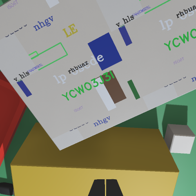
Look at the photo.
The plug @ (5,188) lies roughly 10 in from the fingertips.
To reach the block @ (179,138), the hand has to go right.
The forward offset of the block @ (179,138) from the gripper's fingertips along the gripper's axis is 5 in.
